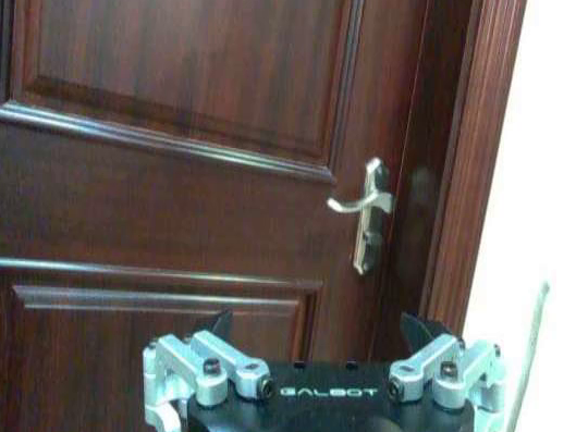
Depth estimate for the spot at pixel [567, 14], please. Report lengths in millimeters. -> Roughly 525mm from the viewpoint.
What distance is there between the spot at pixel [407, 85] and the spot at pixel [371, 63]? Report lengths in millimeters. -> Approximately 71mm.
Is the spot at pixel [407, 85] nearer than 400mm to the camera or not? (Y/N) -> N.
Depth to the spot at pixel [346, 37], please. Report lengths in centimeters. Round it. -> About 51cm.
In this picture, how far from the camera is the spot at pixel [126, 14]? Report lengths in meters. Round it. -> Depth: 0.42m.
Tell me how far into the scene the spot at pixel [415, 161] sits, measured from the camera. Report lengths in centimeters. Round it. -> Roughly 54cm.
